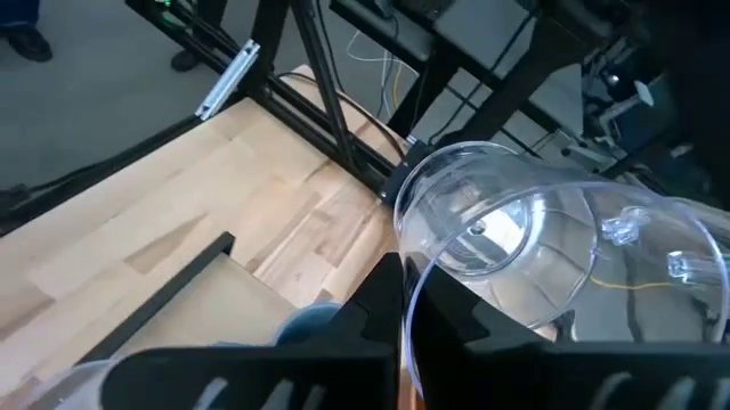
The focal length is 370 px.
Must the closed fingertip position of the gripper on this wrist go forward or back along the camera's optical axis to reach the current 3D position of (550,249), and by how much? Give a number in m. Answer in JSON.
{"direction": "forward", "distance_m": 0.034}

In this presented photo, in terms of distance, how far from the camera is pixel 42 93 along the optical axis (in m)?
1.398

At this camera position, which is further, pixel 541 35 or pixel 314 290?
pixel 314 290

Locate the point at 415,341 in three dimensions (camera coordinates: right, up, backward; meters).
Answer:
(0.010, -0.033, -0.089)

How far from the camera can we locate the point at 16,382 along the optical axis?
337mm

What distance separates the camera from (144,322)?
0.834ft

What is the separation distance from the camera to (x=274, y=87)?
0.709 m

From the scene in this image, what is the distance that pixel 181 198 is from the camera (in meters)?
0.509

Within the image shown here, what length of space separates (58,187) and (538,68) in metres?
0.609

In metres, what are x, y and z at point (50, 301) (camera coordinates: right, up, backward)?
(-0.336, -0.100, -0.381)

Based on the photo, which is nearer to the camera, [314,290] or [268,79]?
[314,290]

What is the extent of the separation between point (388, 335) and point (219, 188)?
0.537 meters

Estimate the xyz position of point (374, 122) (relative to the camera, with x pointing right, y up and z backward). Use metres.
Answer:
(0.006, 0.181, -0.802)

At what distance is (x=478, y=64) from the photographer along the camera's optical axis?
0.908m

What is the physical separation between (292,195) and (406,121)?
22.70 inches

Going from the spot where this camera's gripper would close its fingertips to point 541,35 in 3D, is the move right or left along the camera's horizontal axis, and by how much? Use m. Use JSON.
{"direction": "right", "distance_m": 0.194}

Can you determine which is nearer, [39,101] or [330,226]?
[330,226]

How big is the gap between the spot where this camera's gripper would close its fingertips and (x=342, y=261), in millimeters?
467

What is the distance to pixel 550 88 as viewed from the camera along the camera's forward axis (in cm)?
101.0

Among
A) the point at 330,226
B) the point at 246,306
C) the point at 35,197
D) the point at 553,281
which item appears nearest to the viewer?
the point at 553,281

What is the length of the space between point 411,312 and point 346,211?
54.1 cm

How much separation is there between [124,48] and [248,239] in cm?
172.0

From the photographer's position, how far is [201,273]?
1.052ft

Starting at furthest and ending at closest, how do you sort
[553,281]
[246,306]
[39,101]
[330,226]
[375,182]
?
[39,101] → [375,182] → [330,226] → [246,306] → [553,281]

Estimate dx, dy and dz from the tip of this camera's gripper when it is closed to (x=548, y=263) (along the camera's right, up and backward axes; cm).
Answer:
(5.8, -0.4, -3.4)

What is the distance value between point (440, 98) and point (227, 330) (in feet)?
2.888

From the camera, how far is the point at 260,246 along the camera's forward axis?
0.521 metres
